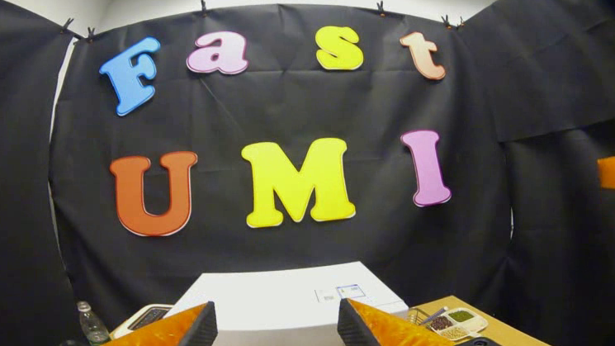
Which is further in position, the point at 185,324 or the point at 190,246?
the point at 190,246

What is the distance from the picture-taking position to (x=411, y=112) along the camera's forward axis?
891 mm

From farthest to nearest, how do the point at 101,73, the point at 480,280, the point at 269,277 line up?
the point at 480,280
the point at 101,73
the point at 269,277

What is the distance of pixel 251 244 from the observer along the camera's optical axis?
752mm

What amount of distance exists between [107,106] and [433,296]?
140.3cm

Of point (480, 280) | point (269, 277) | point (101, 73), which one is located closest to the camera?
point (269, 277)

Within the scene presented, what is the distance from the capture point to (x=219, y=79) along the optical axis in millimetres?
815

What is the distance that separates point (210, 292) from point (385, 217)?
1.952ft

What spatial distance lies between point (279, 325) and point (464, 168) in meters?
0.87

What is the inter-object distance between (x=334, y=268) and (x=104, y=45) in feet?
4.04

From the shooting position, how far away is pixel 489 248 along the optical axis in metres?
0.81

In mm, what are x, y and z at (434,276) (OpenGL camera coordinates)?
(465, -406, -799)

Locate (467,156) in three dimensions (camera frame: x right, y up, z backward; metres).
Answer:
(0.612, 0.079, -0.871)

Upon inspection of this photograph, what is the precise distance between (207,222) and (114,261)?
0.36 meters

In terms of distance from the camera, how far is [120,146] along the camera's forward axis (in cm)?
70.1

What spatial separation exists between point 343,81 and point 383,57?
238 mm

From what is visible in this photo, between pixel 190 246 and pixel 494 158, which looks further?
pixel 494 158

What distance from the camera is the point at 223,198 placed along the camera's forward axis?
0.76 m

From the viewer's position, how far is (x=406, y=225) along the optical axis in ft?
2.69

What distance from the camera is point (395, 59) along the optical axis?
932 mm

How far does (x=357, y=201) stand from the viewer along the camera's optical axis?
0.84 m

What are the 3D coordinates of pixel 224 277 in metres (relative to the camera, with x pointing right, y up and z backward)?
(-0.181, -0.263, -0.524)

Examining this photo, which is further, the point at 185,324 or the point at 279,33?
the point at 279,33
